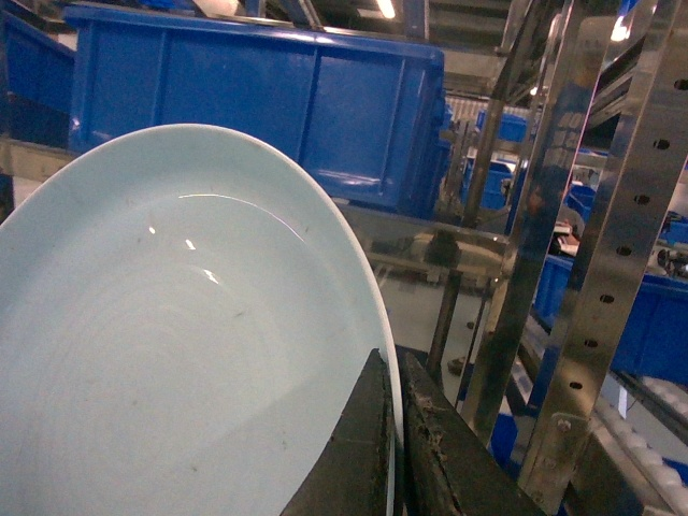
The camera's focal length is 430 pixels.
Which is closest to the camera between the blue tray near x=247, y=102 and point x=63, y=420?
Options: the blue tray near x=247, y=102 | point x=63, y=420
point x=63, y=420
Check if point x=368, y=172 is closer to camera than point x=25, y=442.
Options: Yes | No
No
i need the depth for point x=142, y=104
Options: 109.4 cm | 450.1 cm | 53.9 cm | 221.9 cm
53.9 cm
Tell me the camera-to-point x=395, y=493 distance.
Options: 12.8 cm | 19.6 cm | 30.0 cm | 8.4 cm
8.4 cm
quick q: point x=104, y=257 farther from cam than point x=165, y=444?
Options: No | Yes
Yes
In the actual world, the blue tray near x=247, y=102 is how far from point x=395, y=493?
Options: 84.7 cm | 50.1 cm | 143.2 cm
50.1 cm
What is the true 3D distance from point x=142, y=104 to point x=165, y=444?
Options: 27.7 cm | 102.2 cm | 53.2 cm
53.2 cm
